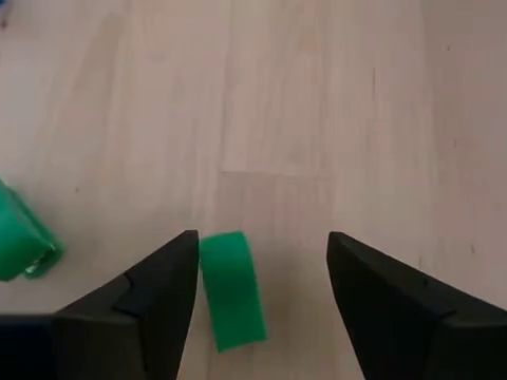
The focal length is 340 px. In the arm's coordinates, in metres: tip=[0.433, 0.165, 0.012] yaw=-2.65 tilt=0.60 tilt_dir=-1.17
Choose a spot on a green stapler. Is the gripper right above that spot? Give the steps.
Green stapler: at (231, 290)
Spot straight below the gripper: (258, 252)
Gap right in the image ~ -0.012 m
Gap up in the image ~ -0.013 m
Image right, in the arm's axes = (cos(yaw), sin(yaw)) = (cos(-2.65), sin(-2.65)) = (-0.882, -0.472)
Image up, in the arm's axes = (-sin(yaw), cos(yaw)) = (0.472, -0.882)
Move = gap right * image right + gap up * image up = -0.012 * (-0.882, -0.472) + (-0.013) * (0.472, -0.882) = (0.004, 0.017) m
Target = tip + move = (0.433, 0.165) + (0.004, 0.017) = (0.437, 0.182) m
Distance to move = sqrt(0.004**2 + 0.017**2) = 0.017 m
Lined up (within 0.02 m)? 0.017 < 0.02, so yes
